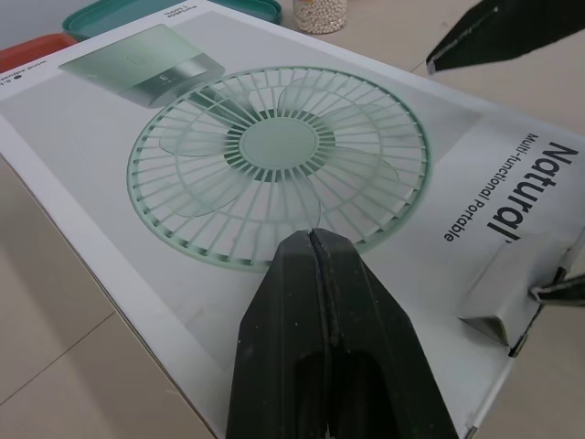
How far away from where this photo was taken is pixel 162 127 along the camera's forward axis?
0.143 meters

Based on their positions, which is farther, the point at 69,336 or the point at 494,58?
the point at 69,336

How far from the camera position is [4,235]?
0.732 ft

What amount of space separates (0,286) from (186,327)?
6.90 inches

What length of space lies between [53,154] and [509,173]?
165mm

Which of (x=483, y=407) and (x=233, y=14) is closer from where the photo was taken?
(x=483, y=407)

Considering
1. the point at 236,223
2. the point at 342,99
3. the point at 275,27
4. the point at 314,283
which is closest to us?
the point at 314,283

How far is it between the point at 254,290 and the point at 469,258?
0.060 m

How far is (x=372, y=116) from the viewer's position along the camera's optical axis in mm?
141

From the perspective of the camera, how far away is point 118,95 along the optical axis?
0.160 metres

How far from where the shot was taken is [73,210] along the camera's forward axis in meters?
0.117

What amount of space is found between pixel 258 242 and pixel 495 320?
0.210 ft

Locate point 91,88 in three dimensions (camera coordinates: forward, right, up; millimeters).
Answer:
(166, -94, 61)

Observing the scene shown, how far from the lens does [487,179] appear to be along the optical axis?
118 mm

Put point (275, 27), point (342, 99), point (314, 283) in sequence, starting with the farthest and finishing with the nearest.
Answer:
point (275, 27) > point (342, 99) > point (314, 283)

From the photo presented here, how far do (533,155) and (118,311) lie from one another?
14.0 centimetres

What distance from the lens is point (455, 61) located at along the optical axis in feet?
0.406

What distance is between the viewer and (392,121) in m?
0.139

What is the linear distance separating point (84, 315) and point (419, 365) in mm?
180

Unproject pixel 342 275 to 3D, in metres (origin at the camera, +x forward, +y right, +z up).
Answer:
(0.074, 0.010, -0.012)

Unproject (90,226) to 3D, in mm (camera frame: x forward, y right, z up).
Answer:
(112, -64, -2)

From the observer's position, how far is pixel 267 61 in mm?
172
